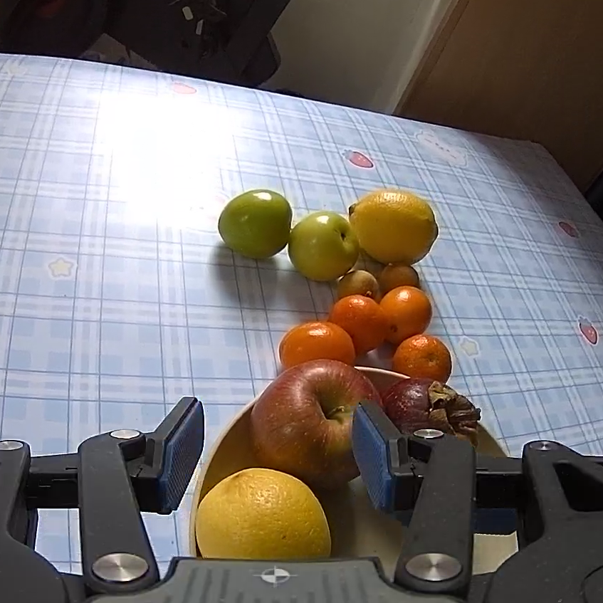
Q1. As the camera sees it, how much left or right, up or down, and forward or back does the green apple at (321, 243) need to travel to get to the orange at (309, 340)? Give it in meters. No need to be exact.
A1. 0.01 left, then 0.06 down, then 0.04 back

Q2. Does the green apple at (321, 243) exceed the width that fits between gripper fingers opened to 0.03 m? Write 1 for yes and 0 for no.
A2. 1

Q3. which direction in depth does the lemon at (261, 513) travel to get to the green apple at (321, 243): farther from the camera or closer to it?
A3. farther

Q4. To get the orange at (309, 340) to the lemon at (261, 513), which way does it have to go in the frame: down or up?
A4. down

